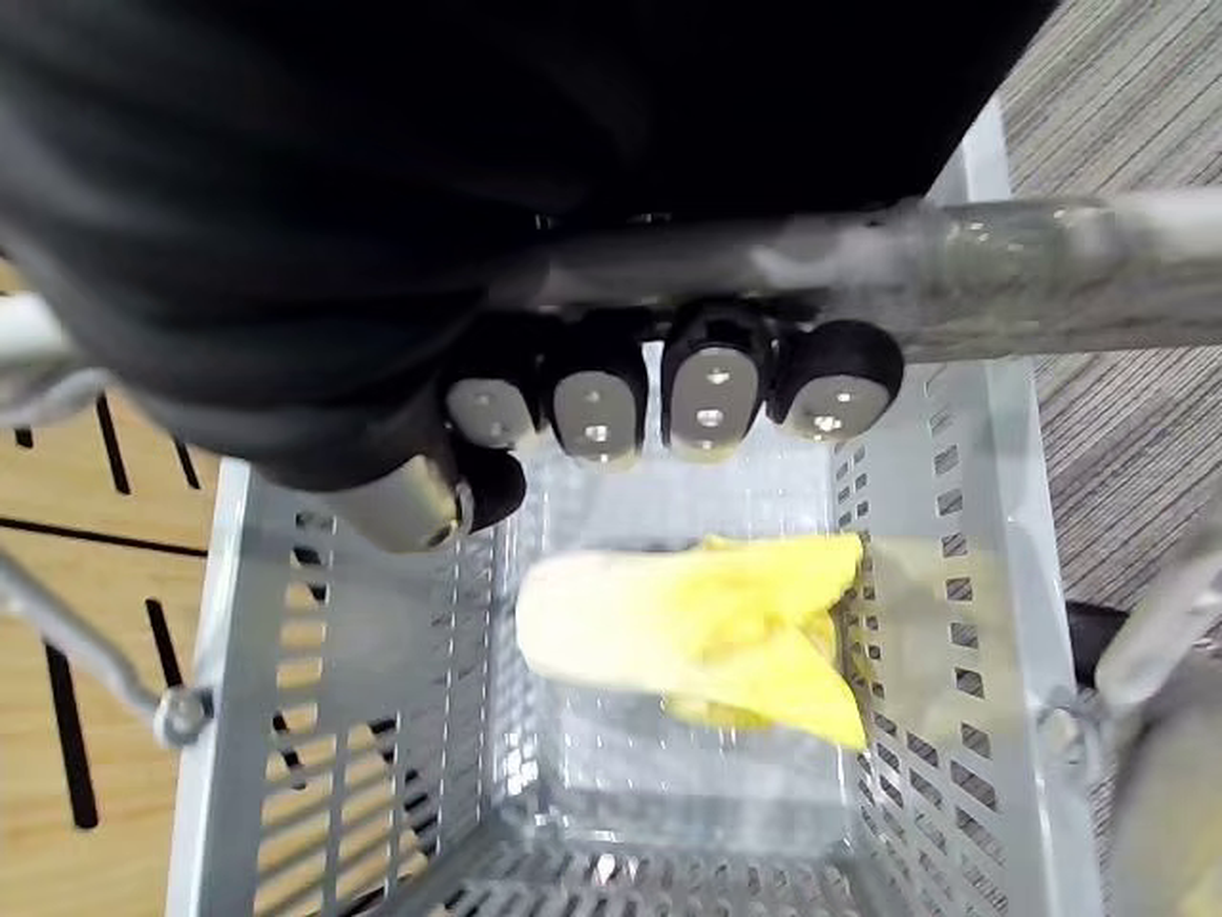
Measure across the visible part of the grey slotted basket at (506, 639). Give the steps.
Real size: about 24.7 cm
Opposite edges: (199, 639), (1066, 639)
Size in pixels = 1066 - 199 = 867 px
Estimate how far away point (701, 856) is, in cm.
30.2
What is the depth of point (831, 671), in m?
0.295
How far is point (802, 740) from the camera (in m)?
0.306
